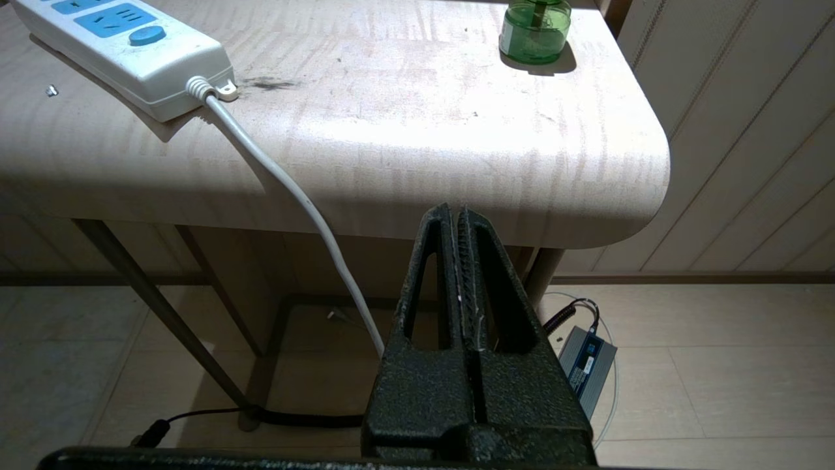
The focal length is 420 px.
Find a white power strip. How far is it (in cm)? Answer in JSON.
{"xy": [120, 38], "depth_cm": 23.7}
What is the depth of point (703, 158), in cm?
78.8
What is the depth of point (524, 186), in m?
0.237
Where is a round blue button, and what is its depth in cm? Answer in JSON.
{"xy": [149, 34], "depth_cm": 23.5}
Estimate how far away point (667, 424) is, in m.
0.908
